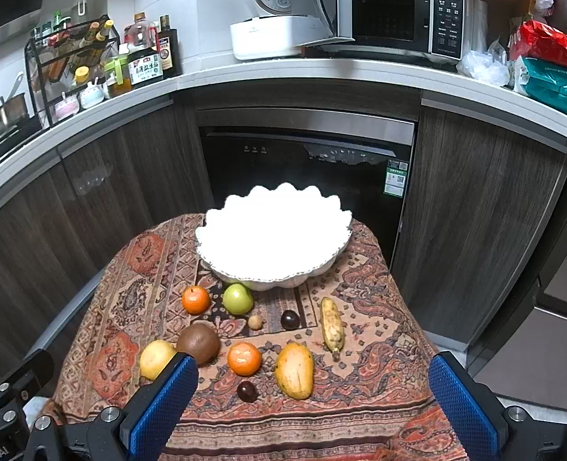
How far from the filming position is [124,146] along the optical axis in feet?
2.047

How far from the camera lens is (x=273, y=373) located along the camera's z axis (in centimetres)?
34.1

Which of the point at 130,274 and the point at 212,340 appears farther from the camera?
the point at 130,274

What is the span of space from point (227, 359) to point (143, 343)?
16.7 cm

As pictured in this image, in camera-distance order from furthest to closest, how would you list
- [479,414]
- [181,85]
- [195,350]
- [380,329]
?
[181,85] → [380,329] → [195,350] → [479,414]

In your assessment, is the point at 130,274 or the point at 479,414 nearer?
the point at 479,414

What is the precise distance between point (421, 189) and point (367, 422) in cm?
47.7

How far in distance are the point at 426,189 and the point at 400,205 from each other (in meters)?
0.075

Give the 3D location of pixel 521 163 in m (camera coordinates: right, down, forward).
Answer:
(0.455, -0.154, 0.392)

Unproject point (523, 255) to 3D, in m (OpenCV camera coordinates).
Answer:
(0.553, 0.035, 0.476)

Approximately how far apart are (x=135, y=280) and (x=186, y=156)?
1.487ft

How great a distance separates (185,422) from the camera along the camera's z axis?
0.285 metres

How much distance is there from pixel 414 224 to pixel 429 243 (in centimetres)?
6.2

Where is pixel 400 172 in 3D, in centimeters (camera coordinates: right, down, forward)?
(24.7, -13.0, 55.9)

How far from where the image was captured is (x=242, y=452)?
0.253m

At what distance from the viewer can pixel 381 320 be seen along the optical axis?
38.9cm

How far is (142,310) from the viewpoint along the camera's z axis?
0.454 m

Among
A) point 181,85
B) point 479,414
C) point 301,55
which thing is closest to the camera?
point 479,414

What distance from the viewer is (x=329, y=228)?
54.1 cm

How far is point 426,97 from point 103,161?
724mm

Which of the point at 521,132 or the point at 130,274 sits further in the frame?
the point at 130,274

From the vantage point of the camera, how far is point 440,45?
498 millimetres

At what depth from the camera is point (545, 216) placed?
401 millimetres
